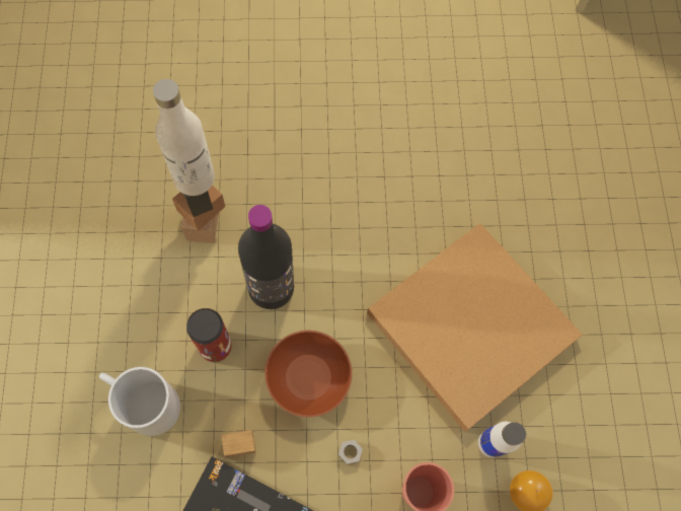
Camera distance of the nut at <356, 446>? In mm, please. No need to be exact. -> The nut at <356, 446> sits about 1122 mm away.
At what distance from the camera does the cup at <428, 488> appear? In mm, please. No need to be exact. -> Looks like 1119 mm.
How far does the bottle at <502, 439> lie from the point of view of this shot? In mm, please. No need to be exact. -> Approximately 1039 mm.
Can you tell how far the can at <209, 335> is from the camera? In mm, please. No need to be exact. -> Somewhere near 1051 mm.
Between the bottle at <502, 439> and the cup at <428, 488>, how far is it? In mm, please. No need to be exact. -> I get 153 mm.
Kindly provide the distance between the nut at <356, 446> and the can at <209, 335>. In mm, please. No need to be exact. -> That's roughly 281 mm.
From the camera's point of view, is the spot at pixel <552, 70> more than 600 mm away? -> yes
